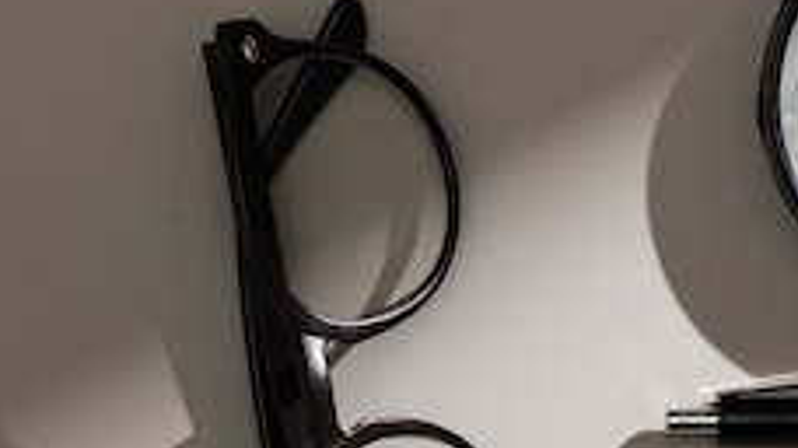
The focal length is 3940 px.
From this vantage point, how far off is the black eyeglasses? -> 697 millimeters
What is the Euclidean distance between the black eyeglasses at pixel column 330, row 295 and the eyeglasses lens at pixel column 355, row 190? -> 19 millimeters
Depth estimate for the eyeglasses lens at pixel column 355, row 190, please. -> 697 millimeters
